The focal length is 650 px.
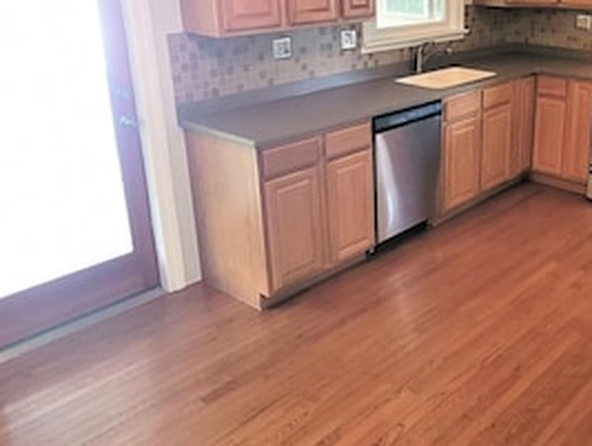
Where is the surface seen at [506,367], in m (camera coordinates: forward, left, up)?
(2.75, -0.92, -0.63)

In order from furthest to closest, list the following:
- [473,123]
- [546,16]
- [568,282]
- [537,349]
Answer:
[546,16], [473,123], [568,282], [537,349]

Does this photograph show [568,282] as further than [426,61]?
No

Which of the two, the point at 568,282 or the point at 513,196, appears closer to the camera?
the point at 568,282

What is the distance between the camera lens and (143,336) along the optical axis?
3338 mm

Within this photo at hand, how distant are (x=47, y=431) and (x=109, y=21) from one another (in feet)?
5.69

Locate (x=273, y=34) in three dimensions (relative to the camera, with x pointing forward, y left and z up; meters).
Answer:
(3.65, 0.10, 1.05)

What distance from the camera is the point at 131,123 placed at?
11.0 ft

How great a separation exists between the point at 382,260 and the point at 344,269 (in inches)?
9.6

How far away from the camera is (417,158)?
3.81m

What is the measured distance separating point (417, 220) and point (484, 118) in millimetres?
872

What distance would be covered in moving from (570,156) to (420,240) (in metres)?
1.37

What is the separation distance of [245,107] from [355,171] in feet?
2.30

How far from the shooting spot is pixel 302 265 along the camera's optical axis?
11.3 feet

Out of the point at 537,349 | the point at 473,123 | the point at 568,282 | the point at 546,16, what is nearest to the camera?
the point at 537,349

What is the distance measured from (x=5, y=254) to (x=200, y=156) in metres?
0.92

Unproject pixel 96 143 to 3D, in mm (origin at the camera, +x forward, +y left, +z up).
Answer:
(3354, 891, 393)

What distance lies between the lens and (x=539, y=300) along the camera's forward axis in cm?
321

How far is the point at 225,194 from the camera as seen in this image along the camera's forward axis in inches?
134

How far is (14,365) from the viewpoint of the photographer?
324 centimetres

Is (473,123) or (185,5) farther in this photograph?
(473,123)

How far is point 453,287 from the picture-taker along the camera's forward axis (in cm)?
345

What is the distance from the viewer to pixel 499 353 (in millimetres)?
2847
